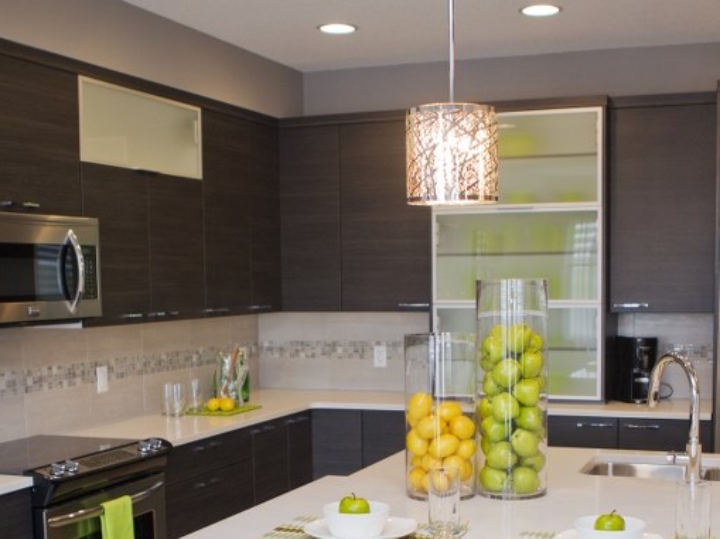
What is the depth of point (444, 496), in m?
2.69
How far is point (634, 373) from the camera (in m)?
5.57
